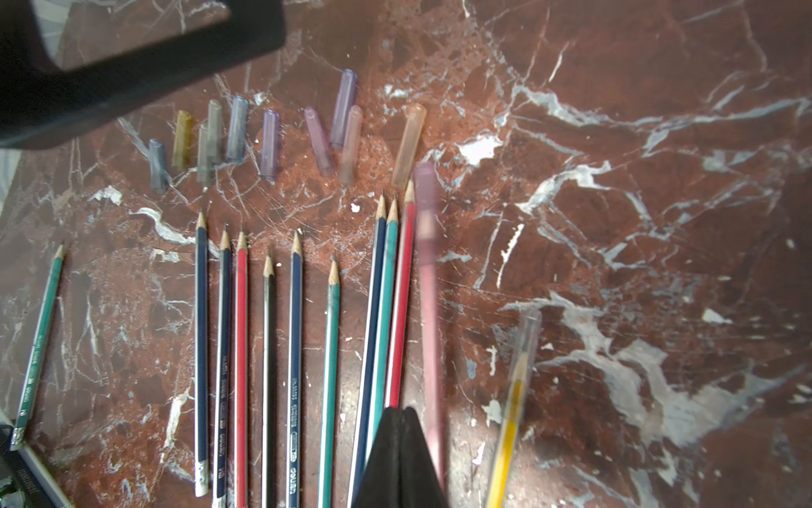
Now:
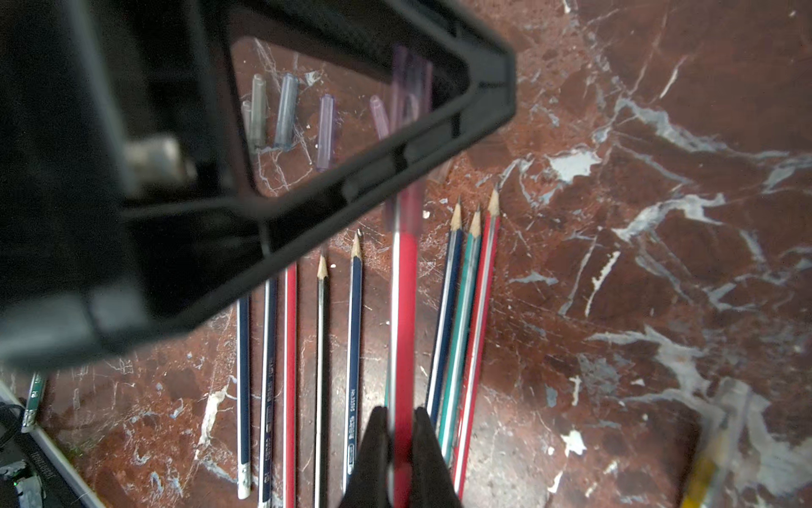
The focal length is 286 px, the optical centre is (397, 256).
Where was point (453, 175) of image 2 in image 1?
[378, 170]
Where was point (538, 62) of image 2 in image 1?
[445, 62]
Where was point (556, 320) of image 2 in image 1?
[472, 294]
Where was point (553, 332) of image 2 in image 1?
[470, 306]
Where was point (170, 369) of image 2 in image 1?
[140, 377]
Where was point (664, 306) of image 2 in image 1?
[565, 271]
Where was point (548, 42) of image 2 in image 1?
[452, 44]
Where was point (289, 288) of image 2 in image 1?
[239, 288]
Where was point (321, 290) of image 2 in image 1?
[266, 287]
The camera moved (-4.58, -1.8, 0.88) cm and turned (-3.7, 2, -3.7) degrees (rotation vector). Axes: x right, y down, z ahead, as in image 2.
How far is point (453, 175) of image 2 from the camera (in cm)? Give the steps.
In image 1: (378, 170)
Lens distortion: small
Without the rotation = (378, 170) rotated by (3.7, -2, 3.7) degrees = (374, 148)
Shift in x = 374 − 453 = -79 px
Pixels from centre = 374 − 397 = -23 px
Depth = (focal length × move right − pixels from centre × move ahead) ÷ shift = (286 × (-4.58) − (-23) × 0.88) ÷ (-79) = (-1309.88 − (-20.24)) ÷ (-79) = -1289.64 ÷ (-79) = 16.3 cm
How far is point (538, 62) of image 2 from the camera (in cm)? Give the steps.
In image 1: (445, 62)
Lens distortion: small, but non-square pixels can throw off triangulation
Depth by eye ≈ 15.3 cm
